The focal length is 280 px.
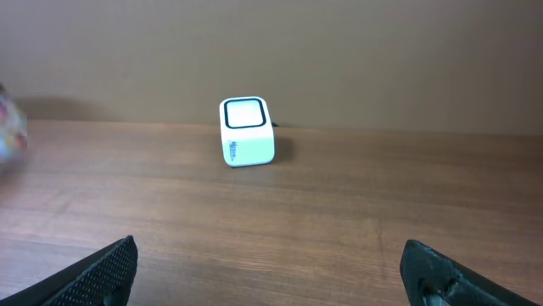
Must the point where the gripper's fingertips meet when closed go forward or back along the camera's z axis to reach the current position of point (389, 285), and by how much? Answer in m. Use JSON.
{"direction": "forward", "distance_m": 0.180}

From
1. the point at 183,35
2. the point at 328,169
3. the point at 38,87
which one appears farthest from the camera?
the point at 38,87

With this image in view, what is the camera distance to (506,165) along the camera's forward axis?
45.9 centimetres

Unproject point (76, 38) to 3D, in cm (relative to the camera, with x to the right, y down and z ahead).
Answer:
(-43.3, -25.6, 61.4)

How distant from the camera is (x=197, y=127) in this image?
64.9 cm

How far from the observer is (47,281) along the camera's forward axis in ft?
0.21

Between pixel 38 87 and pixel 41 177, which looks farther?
pixel 38 87

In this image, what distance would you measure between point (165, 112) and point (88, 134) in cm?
18.0

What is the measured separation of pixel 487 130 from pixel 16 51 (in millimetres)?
1079

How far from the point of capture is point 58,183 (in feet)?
1.50

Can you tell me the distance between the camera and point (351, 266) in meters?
0.29

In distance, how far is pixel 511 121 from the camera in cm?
54.2

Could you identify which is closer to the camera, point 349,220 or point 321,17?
point 349,220

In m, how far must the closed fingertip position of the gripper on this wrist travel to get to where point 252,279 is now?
0.21

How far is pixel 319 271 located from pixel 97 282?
256 mm

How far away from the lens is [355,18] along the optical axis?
0.50 meters

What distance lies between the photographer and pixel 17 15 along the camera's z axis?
2.009ft

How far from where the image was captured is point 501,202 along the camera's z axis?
1.239 feet

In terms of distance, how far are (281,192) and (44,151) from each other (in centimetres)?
50.9

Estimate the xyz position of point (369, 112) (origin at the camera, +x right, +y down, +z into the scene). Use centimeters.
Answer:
(21.4, -8.4, 58.3)

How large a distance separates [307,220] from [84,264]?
31.1 cm

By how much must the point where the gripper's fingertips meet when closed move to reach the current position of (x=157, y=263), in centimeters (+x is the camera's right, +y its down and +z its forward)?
(-12.5, 9.0, 21.4)

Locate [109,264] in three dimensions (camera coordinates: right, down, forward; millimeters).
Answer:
(-46, 33, 79)

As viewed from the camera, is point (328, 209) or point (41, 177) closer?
point (328, 209)

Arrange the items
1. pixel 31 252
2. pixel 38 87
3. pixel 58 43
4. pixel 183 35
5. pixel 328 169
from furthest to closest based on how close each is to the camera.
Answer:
pixel 38 87 → pixel 58 43 → pixel 183 35 → pixel 328 169 → pixel 31 252

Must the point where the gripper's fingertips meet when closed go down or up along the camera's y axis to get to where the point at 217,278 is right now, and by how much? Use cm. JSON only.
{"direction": "down", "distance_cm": 9.7}

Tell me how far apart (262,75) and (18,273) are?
19.14 inches
